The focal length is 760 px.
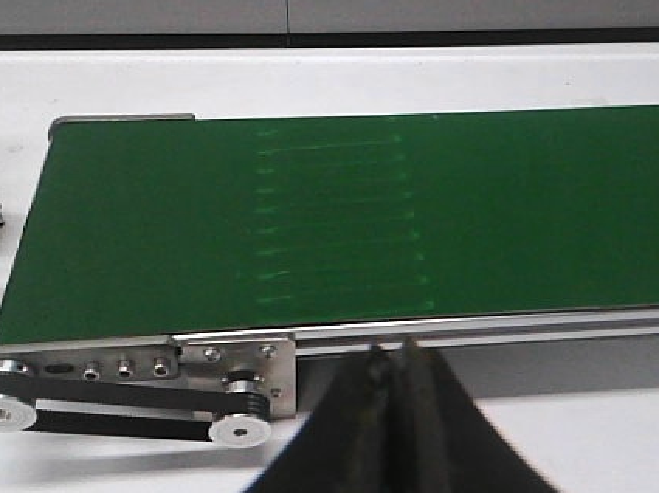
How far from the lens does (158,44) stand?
60.6 cm

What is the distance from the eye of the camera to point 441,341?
1.157 ft

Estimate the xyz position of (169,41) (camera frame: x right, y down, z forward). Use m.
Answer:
(-0.124, -0.161, 0.606)

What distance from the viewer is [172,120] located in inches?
17.23

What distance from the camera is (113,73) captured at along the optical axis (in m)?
0.582

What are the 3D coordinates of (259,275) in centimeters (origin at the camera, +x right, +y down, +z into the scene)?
(-3.3, 1.3, 36.2)

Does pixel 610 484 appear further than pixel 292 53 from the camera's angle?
No

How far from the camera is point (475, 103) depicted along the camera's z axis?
561 millimetres

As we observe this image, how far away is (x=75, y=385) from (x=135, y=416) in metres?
0.031

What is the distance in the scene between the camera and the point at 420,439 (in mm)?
79

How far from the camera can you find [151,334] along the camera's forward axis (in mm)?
339

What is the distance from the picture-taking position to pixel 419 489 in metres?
0.074

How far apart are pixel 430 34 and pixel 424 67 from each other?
0.039 meters

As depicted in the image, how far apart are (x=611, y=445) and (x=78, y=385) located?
25.4cm

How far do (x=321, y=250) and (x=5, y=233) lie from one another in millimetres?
217

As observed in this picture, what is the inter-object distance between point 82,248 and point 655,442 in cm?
29.8

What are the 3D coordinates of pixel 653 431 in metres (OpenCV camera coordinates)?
(0.165, 0.095, 0.381)

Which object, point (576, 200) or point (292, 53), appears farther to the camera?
point (292, 53)

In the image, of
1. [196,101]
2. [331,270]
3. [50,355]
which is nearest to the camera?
[50,355]

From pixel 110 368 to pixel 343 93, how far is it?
0.301 m

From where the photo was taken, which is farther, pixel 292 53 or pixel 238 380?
pixel 292 53

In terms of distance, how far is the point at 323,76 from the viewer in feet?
1.907

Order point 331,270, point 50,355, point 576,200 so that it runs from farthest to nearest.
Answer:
point 576,200, point 331,270, point 50,355
